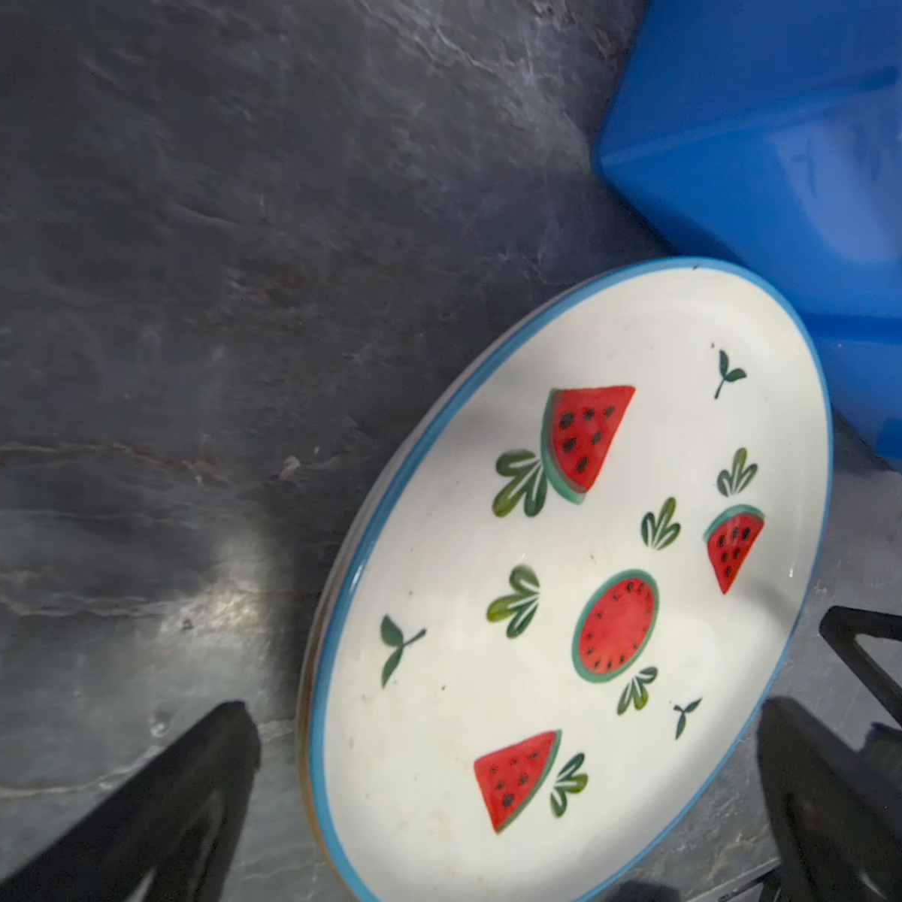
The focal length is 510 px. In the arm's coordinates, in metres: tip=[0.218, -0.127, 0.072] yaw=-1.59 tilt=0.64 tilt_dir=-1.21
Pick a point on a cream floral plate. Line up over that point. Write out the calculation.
Cream floral plate: pixel (569, 587)
Where the gripper would land: (400, 630)
Gap right in the image: about 0.057 m
Gap up in the image: about -0.008 m (as if seen from straight overhead; perspective puts the point's pixel above the landing spot)
Image right, in the arm's axes = (cos(yaw), sin(yaw)) = (cos(-1.59), sin(-1.59)) = (-0.019, -1.000)
Image up, in the arm's axes = (-sin(yaw), cos(yaw)) = (1.000, -0.019)
Move = gap right * image right + gap up * image up = 0.057 * (-0.019, -1.000) + (-0.008) * (1.000, -0.019) = (-0.009, -0.057) m
Target = tip + move = (0.218, -0.127) + (-0.009, -0.057) = (0.209, -0.184) m
Length of the move = sqrt((-0.009)^2 + (-0.057)^2) = 0.058 m
Lined up to begin with (within 0.02 m)? 0.058 >= 0.02, so no
